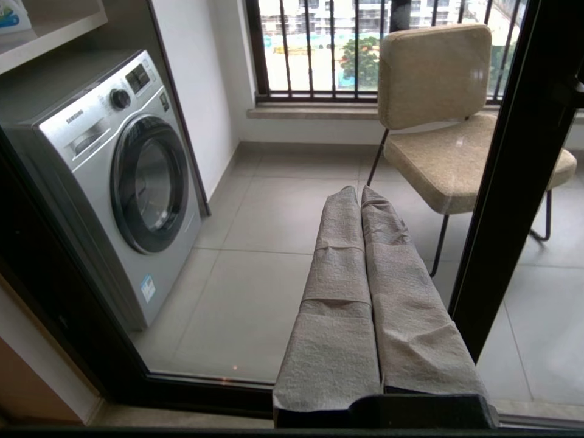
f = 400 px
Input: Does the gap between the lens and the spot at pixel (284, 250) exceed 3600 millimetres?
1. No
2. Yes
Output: 1
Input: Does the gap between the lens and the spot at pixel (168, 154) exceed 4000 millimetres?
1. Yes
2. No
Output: 2
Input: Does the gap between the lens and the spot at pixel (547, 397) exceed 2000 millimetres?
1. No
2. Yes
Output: 1
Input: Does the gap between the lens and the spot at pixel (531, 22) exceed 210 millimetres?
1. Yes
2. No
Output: 1
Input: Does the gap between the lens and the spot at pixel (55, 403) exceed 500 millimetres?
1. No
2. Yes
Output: 2
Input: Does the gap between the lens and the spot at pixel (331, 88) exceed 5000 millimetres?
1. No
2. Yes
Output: 1
